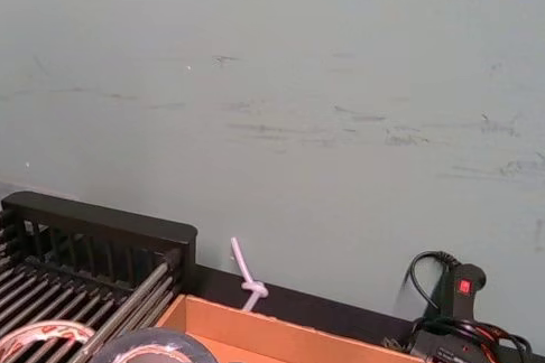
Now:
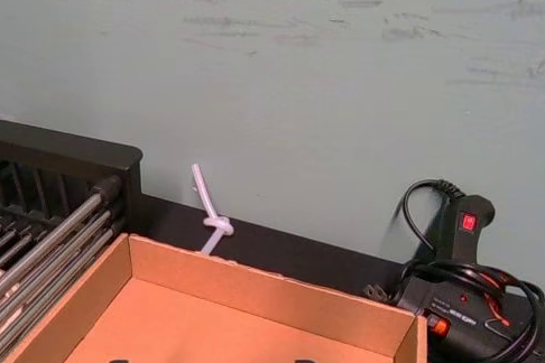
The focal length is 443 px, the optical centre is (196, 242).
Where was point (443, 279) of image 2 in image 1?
[447, 332]
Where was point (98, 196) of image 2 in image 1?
[165, 265]
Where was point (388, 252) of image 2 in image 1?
[400, 312]
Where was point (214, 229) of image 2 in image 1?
[252, 291]
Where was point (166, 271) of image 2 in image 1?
[216, 326]
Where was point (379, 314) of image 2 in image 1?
[395, 361]
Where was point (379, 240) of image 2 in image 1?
[392, 301]
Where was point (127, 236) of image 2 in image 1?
[184, 297]
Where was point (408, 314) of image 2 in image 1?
[419, 360]
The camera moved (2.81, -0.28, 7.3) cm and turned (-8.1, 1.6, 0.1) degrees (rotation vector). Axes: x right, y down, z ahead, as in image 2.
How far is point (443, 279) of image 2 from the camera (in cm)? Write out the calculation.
Match in image 1: (447, 332)
Lens distortion: small
With the camera's turn undone = (447, 332) rotated by (8.1, -1.6, -0.1) degrees = (427, 267)
Shift in x = 427 − 443 = -16 px
Pixels from centre = 427 − 196 = 231 px
Depth = (focal length × move right − pixels from centre × move ahead) / shift = (443 × 2.81 − 231 × 7.3) / (-16) = (1244.83 − 1686.3) / (-16) = -441.47 / (-16) = 27.6 cm
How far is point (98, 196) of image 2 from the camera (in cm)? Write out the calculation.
Match in image 1: (165, 265)
Lens distortion: small
With the camera's turn undone = (165, 265) rotated by (8.1, -1.6, -0.1) degrees = (152, 202)
Shift in x = 152 − 98 = 54 px
Pixels from centre = 152 − 196 = -44 px
Depth = (focal length × move right − pixels from centre × move ahead) / shift = (443 × 2.81 − (-44) × 7.3) / 54 = (1244.83 − (-321.2)) / 54 = 1566.03 / 54 = 29.0 cm
